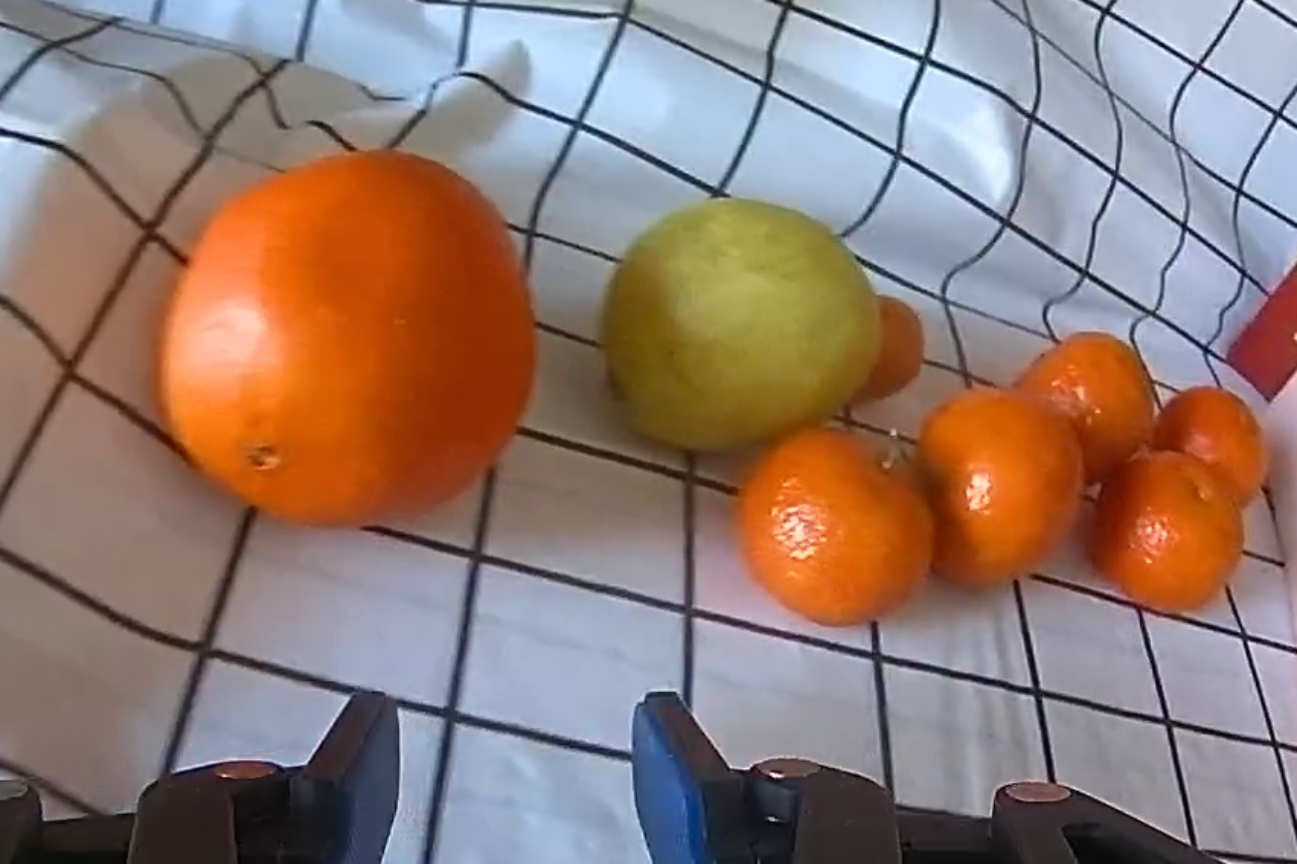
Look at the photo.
If the yellow-green fruit @ x=738, y=328 got shoved away from the large orange @ x=349, y=342, would it move to the right from the camera's view?
Answer:
yes
With x increasing toward the image's left edge, which of the large orange @ x=349, y=342 or the yellow-green fruit @ x=738, y=328 has the larger x?
Answer:
the large orange
